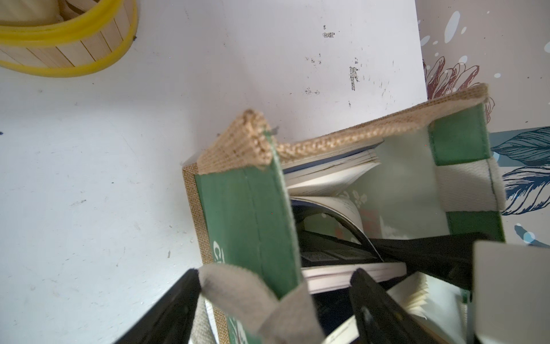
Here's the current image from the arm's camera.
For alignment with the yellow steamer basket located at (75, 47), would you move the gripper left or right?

left

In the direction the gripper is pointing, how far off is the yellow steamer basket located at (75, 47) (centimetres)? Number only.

13.8

